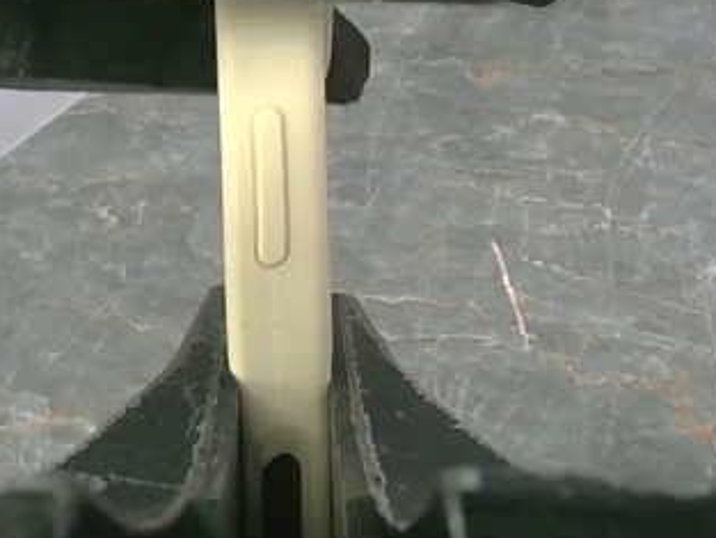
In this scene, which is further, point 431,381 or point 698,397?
point 431,381

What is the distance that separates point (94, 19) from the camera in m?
0.165

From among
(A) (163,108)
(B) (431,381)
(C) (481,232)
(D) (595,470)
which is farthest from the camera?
(A) (163,108)

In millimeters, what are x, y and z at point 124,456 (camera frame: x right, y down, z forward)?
(-22, 17, 84)

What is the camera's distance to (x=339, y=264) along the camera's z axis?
18.37 inches

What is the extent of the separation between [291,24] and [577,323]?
0.332 m

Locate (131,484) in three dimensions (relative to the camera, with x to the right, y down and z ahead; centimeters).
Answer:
(-1.9, 1.8, 7.6)

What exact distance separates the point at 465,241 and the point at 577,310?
70mm

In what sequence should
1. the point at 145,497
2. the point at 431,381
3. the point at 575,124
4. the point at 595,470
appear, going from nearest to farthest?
1. the point at 145,497
2. the point at 595,470
3. the point at 431,381
4. the point at 575,124

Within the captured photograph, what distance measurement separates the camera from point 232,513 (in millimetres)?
92

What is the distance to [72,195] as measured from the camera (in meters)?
0.564

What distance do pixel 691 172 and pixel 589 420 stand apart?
0.490 feet

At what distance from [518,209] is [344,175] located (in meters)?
0.106

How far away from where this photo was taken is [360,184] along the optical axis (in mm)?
505

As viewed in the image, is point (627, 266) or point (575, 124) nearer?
point (627, 266)

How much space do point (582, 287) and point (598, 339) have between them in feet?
0.100

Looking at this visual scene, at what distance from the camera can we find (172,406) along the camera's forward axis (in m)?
0.097

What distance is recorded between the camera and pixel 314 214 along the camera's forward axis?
10.1 cm

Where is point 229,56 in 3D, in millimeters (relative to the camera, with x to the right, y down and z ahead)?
(-14, -24, 97)

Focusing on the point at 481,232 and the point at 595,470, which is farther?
the point at 481,232

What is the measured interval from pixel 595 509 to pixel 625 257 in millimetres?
408

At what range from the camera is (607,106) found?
1.629 feet

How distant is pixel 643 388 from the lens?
380 mm
